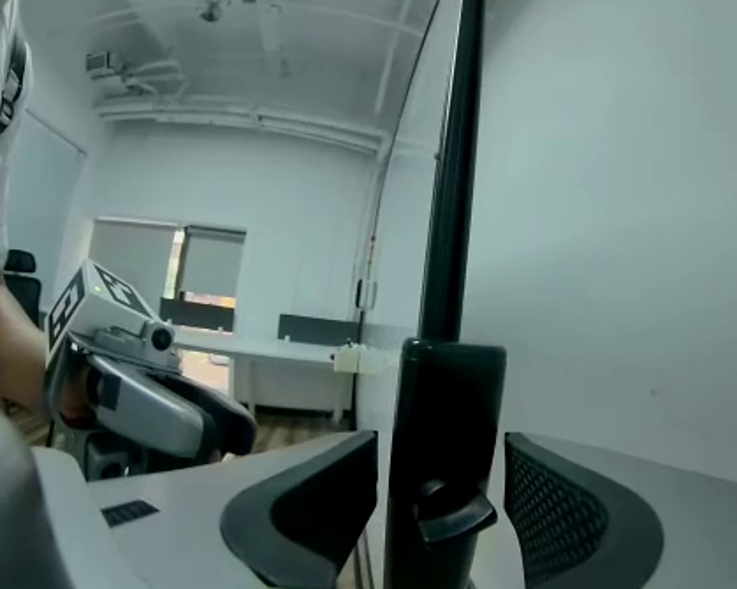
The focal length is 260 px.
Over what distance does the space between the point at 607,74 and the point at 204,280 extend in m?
3.268

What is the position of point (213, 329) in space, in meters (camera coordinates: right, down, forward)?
(-1.596, 0.343, 2.683)

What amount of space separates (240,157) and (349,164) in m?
1.219

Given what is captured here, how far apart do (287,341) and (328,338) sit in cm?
39.3

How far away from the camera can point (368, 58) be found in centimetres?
242.9

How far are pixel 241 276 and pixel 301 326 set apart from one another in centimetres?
80.4

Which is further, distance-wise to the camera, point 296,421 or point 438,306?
point 296,421

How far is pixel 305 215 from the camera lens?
9.351 feet

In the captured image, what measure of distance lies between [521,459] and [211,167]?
3.565m

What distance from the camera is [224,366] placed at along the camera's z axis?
2804 millimetres

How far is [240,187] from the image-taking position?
279.0 centimetres

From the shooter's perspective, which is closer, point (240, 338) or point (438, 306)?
point (438, 306)

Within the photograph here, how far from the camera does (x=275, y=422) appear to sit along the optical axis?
8.282ft

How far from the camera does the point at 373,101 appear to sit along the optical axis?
2762 mm

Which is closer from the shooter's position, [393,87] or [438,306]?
[438,306]

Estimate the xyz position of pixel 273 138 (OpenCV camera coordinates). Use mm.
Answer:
(-1140, -1729, 2822)

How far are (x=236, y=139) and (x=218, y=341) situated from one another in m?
2.197

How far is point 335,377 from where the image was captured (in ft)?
9.051

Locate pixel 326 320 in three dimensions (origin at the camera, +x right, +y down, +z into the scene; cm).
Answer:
(-42.4, 26.0, 271.0)

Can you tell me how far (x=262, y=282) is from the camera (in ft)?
9.071

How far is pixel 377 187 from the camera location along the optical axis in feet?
9.643
